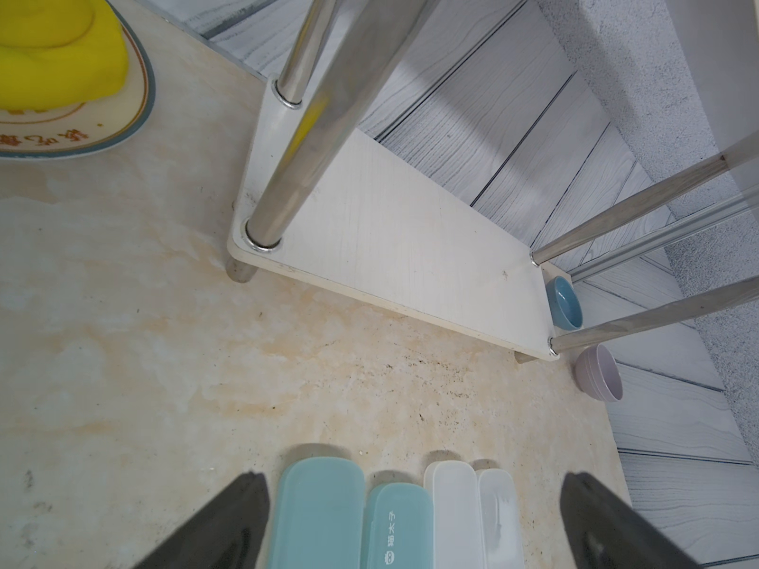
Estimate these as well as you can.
Prompt: Please estimate the fingertips' distance from the plate seen at (79, 129). Roughly is fine.
Response: 13 inches

